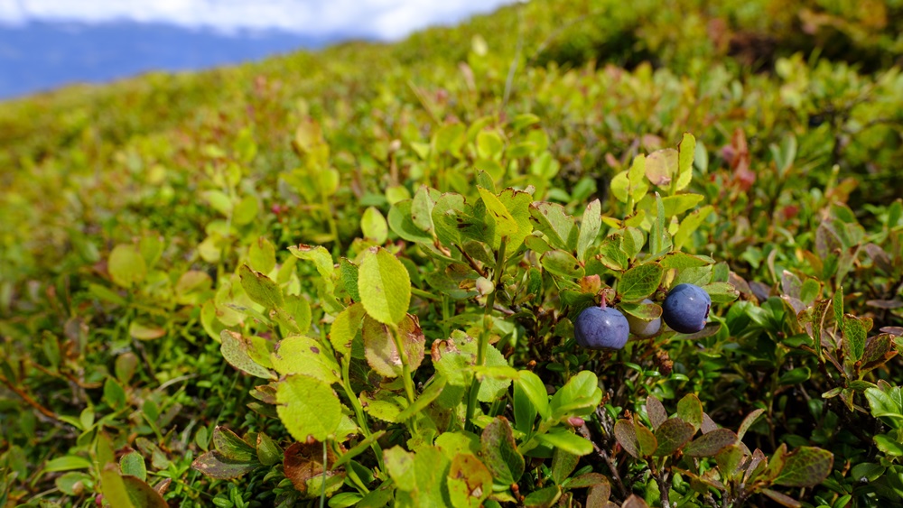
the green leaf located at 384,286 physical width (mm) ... 8
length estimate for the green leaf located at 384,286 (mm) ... 12
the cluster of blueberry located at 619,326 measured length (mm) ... 22
